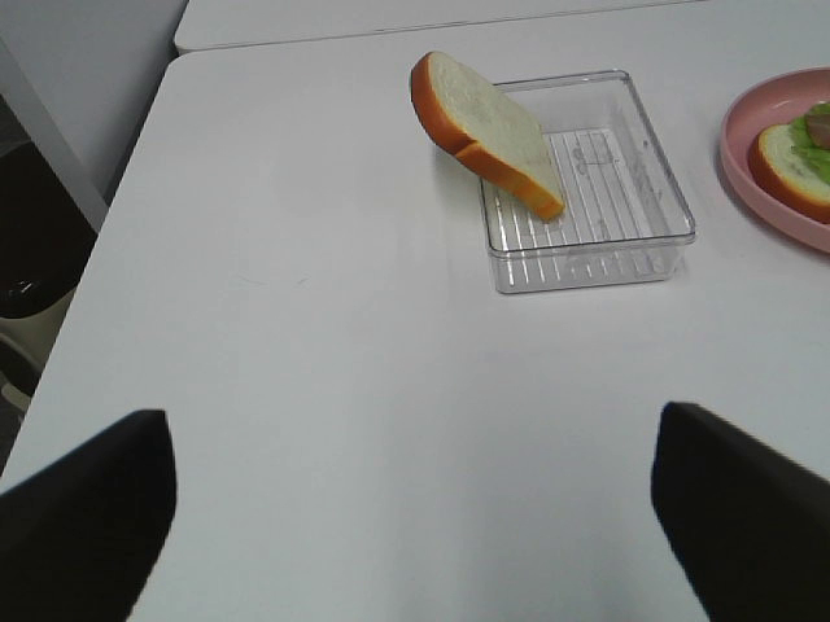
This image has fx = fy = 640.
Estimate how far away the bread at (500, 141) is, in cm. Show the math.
Real size ≈ 13.9 cm
Edges: (411, 75), (561, 186)
Size in pixels = √((561 − 411)² + (186 − 75)²) = 187 px
Depth = focal length × real size ÷ size in pixels = 640 × 13.9 ÷ 187 = 47.6 cm
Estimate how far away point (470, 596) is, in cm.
32.3
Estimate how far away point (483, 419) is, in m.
0.387
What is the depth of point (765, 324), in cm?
41.4
